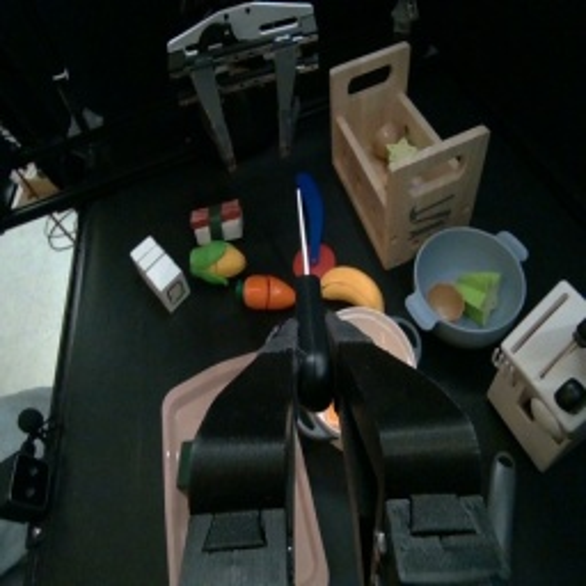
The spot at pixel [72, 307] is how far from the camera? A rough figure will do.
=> Approx. 0.56m.
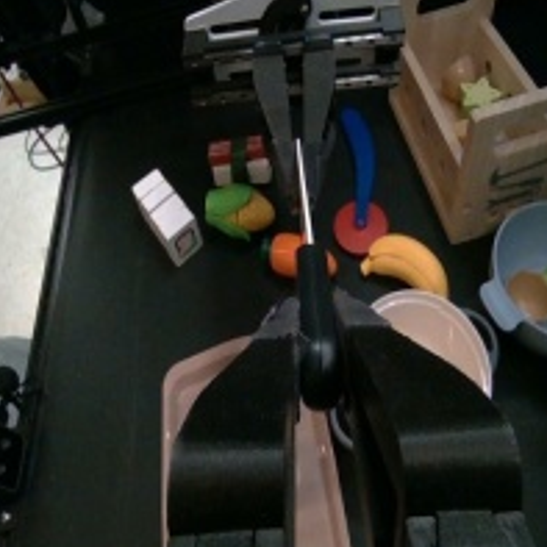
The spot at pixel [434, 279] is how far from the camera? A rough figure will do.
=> Approx. 0.42m.
